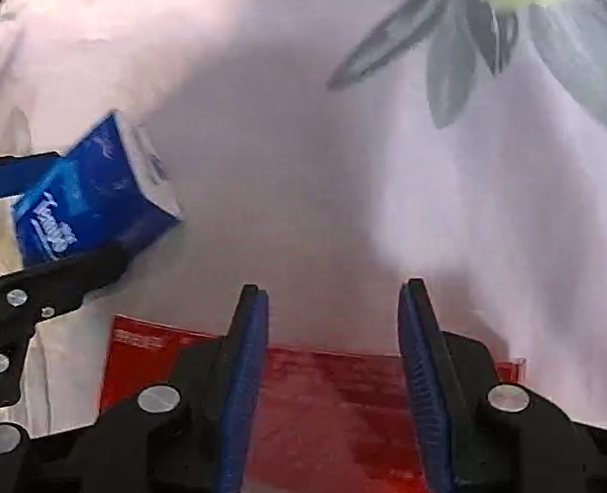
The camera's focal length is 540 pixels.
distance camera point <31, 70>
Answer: Somewhere near 30.5 centimeters.
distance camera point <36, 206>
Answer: Somewhere near 21.4 centimeters.
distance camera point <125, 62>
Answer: Somewhere near 26.0 centimeters.
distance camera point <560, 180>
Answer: Somewhere near 14.6 centimeters.
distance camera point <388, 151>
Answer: Somewhere near 17.8 centimeters.
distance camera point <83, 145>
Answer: Somewhere near 21.3 centimeters.
